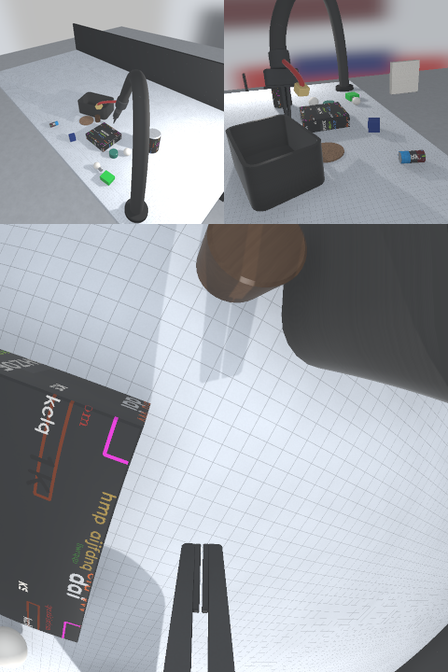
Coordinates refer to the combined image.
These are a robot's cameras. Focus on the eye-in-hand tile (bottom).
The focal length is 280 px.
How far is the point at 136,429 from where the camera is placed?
3.40 inches

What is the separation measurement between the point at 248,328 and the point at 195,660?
0.883 feet

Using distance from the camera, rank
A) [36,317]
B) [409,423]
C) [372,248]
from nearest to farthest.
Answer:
[372,248]
[36,317]
[409,423]

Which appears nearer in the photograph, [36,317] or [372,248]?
[372,248]

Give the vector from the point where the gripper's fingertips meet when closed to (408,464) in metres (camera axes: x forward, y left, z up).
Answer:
(0.054, -0.138, 0.030)

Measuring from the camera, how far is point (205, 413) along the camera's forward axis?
0.424 feet

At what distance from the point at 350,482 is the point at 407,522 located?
8.7 cm

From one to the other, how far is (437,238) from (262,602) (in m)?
0.221

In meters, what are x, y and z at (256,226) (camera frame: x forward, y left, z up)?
(0.069, -0.012, 0.070)

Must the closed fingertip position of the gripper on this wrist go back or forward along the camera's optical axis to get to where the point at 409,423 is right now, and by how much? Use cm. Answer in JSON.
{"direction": "forward", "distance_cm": 4.2}

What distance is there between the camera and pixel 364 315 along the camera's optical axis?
0.212 feet

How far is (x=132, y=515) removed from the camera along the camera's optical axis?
141 millimetres

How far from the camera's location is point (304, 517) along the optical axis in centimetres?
16.3

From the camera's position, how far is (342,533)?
0.176 metres

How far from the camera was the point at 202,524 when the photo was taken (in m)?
0.151

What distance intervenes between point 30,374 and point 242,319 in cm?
9.1

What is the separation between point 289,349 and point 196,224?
0.241 ft

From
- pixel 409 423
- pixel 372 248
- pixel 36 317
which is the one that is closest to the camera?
pixel 372 248

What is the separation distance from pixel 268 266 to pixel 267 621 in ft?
0.773

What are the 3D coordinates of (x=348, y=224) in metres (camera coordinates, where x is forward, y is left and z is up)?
(0.061, -0.039, 0.068)

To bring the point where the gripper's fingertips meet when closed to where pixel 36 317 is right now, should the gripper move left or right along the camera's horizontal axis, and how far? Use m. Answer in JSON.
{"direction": "left", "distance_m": 0.075}

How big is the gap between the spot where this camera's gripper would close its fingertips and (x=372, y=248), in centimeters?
12.2

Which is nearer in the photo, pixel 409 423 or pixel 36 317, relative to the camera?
pixel 36 317

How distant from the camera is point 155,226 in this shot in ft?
0.308

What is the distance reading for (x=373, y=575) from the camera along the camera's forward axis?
20.7cm

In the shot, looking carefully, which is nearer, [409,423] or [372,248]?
[372,248]

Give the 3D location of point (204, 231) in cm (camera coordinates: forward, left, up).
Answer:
(9.9, 0.7, 9.6)
